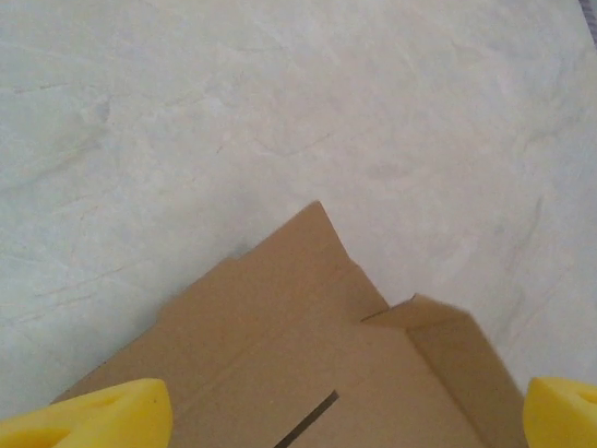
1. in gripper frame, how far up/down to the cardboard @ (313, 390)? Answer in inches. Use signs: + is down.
3.7
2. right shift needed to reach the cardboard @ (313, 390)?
No
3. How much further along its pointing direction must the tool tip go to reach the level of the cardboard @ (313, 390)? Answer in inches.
3.7
